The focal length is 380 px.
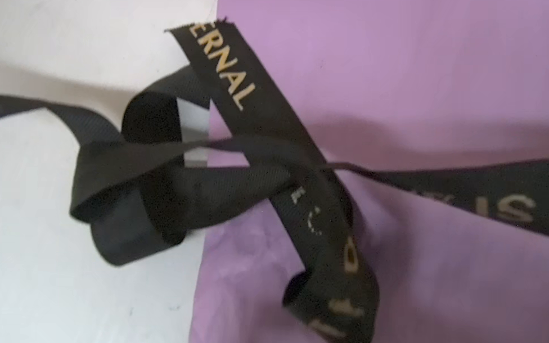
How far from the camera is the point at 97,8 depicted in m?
0.191

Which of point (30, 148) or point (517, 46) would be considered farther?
point (30, 148)

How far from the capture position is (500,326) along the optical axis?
0.312 ft

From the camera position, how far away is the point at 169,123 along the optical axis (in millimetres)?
160

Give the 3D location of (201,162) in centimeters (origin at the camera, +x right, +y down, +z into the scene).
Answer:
(-2.7, -0.3, 14.3)

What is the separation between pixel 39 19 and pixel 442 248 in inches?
8.22

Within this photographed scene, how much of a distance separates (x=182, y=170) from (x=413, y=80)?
0.278ft

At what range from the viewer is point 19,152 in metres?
0.177

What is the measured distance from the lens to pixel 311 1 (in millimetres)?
158

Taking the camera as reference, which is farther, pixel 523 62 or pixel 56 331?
pixel 56 331

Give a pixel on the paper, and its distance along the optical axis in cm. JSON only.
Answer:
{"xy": [491, 4], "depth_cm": 11.4}

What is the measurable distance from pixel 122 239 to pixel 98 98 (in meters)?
0.074

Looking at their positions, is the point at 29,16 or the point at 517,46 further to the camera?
the point at 29,16

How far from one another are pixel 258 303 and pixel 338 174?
0.049 metres

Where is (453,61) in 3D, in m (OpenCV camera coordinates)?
(0.057, -0.032, 0.119)

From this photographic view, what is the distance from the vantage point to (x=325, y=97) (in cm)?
14.2

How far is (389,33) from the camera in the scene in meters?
0.135

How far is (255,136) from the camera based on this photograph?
136 mm
